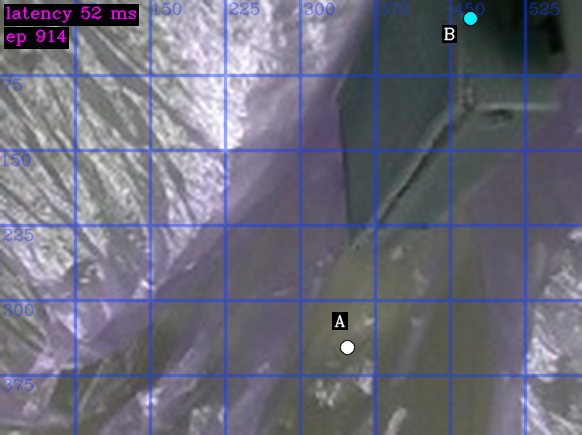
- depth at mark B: 2.8 inches.
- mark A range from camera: 6.4 inches.
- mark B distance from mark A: 4.1 inches.
